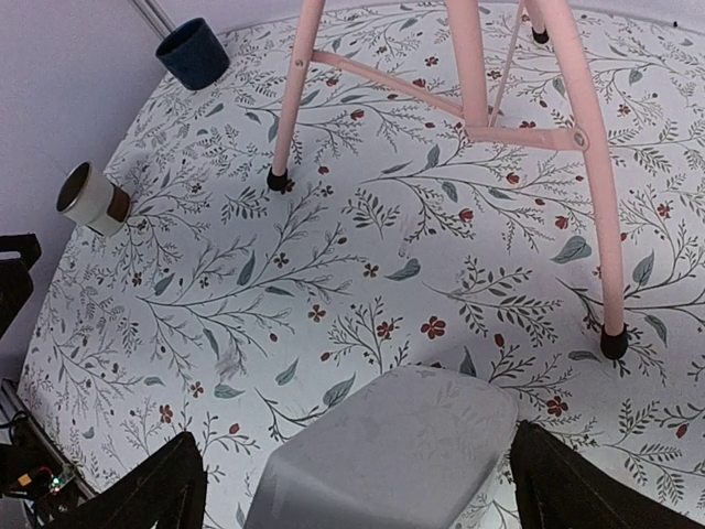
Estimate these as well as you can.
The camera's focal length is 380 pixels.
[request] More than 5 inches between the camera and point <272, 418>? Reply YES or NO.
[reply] YES
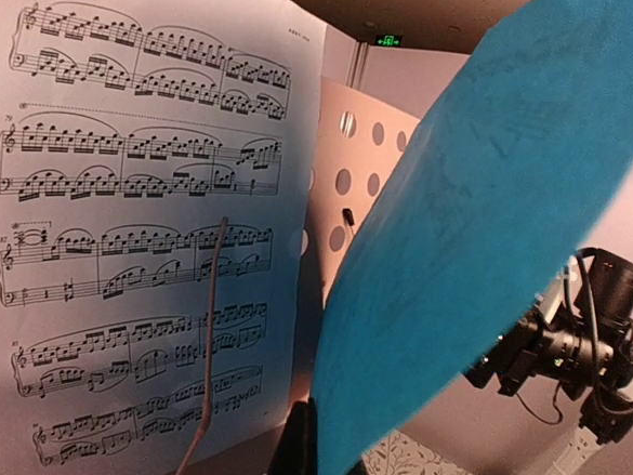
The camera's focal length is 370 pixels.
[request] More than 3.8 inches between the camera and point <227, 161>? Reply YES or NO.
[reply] YES
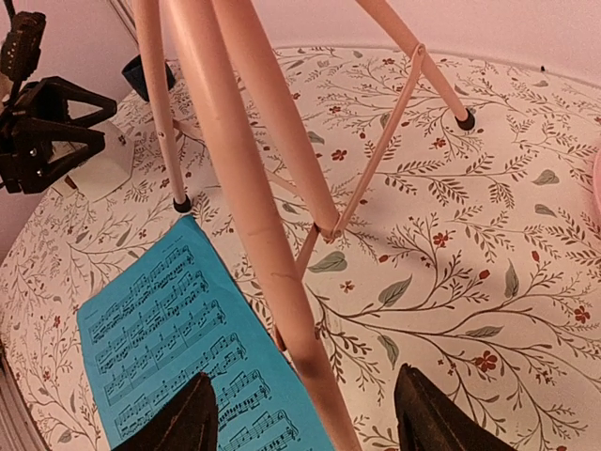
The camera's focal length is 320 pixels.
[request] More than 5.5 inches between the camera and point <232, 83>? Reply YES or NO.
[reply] NO
